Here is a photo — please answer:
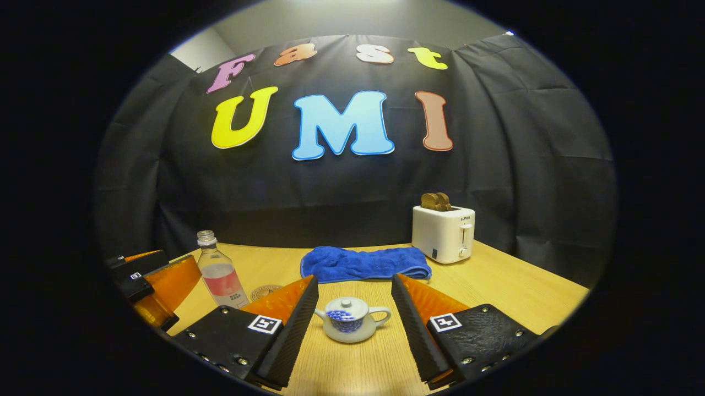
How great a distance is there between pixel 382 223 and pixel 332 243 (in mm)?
207

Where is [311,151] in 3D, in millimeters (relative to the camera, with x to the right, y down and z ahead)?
(-157, -216, 618)

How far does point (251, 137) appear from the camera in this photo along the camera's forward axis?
22.99 inches

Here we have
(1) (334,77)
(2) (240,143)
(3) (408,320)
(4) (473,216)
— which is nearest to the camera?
(3) (408,320)

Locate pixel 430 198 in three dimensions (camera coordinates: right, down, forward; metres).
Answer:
(0.241, -0.016, 0.515)

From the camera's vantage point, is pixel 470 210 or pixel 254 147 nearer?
pixel 470 210

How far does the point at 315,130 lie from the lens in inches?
24.28

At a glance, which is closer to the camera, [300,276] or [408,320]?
[408,320]

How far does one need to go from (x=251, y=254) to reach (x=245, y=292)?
0.917 ft

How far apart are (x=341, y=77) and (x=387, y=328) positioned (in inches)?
39.14

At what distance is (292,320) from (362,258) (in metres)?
0.403

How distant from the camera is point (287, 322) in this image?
0.229 ft

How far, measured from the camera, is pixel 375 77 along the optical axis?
0.641m

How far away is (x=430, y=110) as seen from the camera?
25.57 inches

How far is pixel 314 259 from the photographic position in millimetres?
449

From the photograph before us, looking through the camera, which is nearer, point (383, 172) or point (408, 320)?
point (408, 320)

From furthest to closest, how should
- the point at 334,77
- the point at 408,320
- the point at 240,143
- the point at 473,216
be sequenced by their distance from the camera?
the point at 334,77 → the point at 240,143 → the point at 473,216 → the point at 408,320

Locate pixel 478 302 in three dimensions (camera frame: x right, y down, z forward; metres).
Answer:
(0.233, 0.212, 0.217)

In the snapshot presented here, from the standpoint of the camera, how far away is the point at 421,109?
647mm

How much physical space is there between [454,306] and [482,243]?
24.17 inches

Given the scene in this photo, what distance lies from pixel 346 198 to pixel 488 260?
535 mm

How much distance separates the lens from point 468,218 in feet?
1.296

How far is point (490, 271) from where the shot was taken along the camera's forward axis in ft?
1.030
